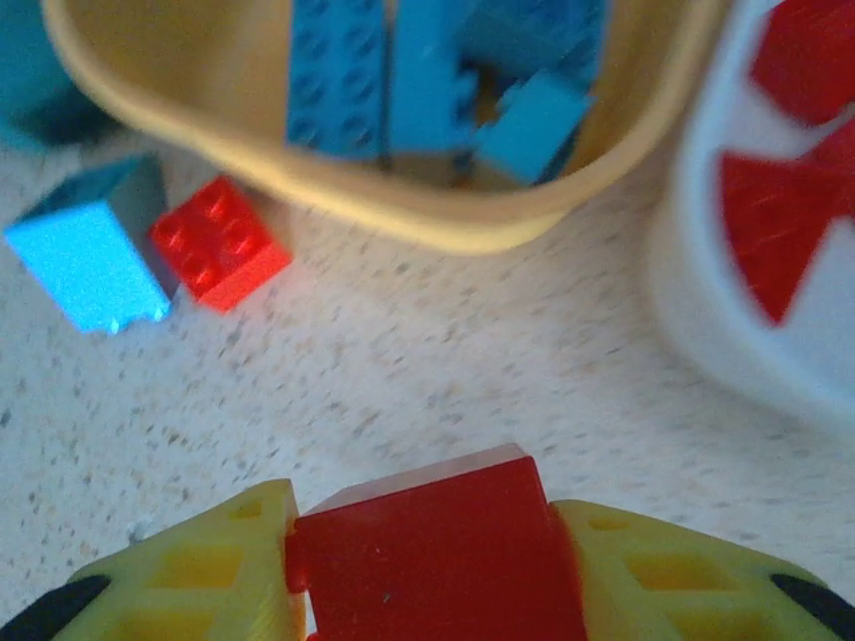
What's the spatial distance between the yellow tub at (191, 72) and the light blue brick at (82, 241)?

71 mm

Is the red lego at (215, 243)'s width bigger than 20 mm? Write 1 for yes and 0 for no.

1

